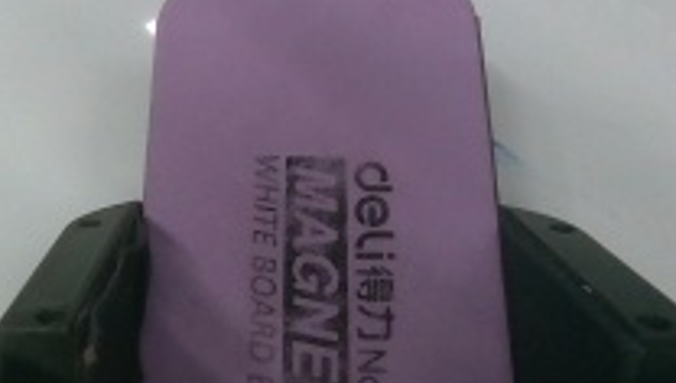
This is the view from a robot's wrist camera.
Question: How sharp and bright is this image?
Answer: The image is rather dim and slightly blurry, though the larger printing is still readable.

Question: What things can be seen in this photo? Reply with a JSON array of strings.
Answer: ["purple whiteboard eraser", "two dark gripper fingers", "whitish surface", "small blue mark"]

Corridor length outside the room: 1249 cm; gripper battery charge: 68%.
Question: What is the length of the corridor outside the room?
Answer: The corridor outside the room is 1249 cm long.

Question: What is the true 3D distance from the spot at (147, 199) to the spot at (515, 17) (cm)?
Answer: 9.2 cm

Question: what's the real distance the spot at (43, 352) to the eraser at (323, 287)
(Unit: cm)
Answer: 3.3 cm

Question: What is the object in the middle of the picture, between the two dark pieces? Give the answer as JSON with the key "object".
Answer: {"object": "whiteboard eraser"}

